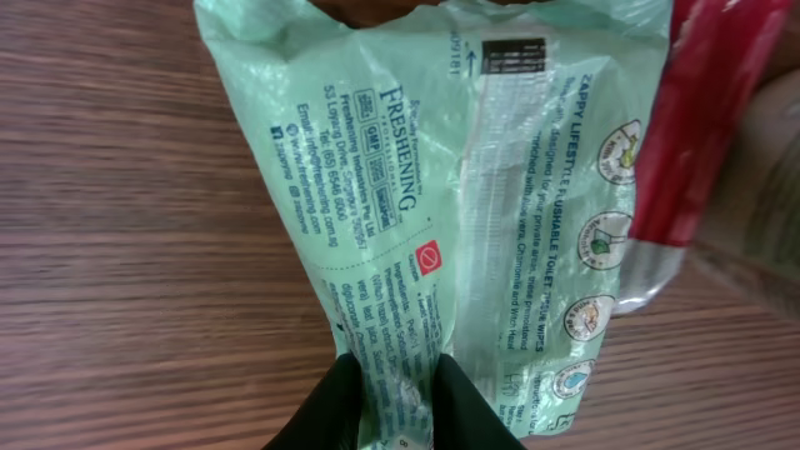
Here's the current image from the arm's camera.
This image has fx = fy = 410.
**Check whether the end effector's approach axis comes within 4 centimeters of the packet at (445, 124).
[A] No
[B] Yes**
A

